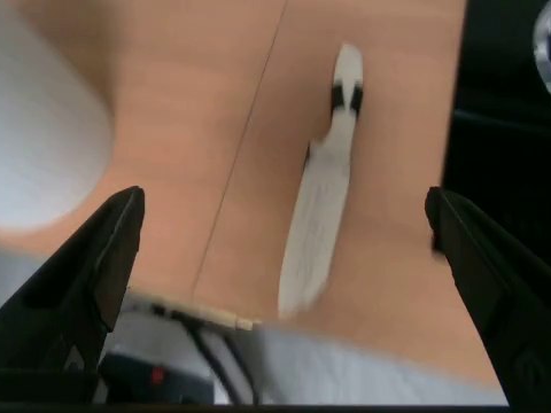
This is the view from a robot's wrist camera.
Q1. What's the z-distance of the point at (33, 132) from the camera? A rough figure will do.
A1. 0.28 metres.

Q2. Is the point at (176, 254) out past 0.14 metres from the camera? (yes/no)
A2. Yes.

Q3. I'm wondering how far the point at (7, 125) is from the point at (124, 178). A rough figure will do.
A3. 0.13 metres.

Q4. Where along the depth axis is the point at (140, 73), counting from the camera? A rough figure will do.
A4. 0.42 metres.

Q5. What's farther from the viewpoint: the point at (386, 194) or the point at (7, 125)?
A5. The point at (386, 194).

Q6. Compute the norm of the vector from the point at (316, 76) to the point at (176, 254). A rough figure will do.
A6. 0.24 metres.

